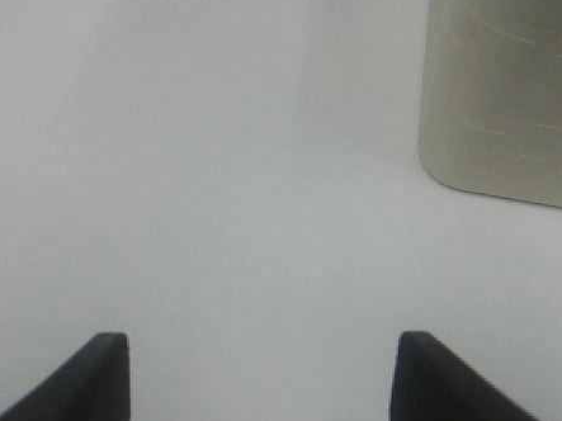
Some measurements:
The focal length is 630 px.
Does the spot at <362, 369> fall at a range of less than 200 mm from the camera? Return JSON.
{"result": false}
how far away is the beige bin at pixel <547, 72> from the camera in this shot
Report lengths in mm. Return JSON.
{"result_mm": 315}
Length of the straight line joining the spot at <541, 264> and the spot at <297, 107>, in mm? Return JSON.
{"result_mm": 187}
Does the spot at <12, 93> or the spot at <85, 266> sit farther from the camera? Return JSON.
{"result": "spot at <12, 93>"}
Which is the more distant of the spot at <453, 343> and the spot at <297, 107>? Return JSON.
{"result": "spot at <297, 107>"}
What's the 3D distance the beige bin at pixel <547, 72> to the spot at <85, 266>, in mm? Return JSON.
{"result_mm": 266}
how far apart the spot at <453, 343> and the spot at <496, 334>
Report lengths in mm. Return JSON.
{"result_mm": 26}
